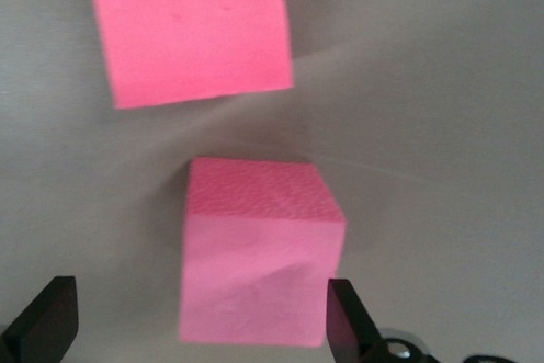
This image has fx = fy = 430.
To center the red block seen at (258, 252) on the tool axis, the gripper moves 2.2 cm to the right and 2.0 cm up.
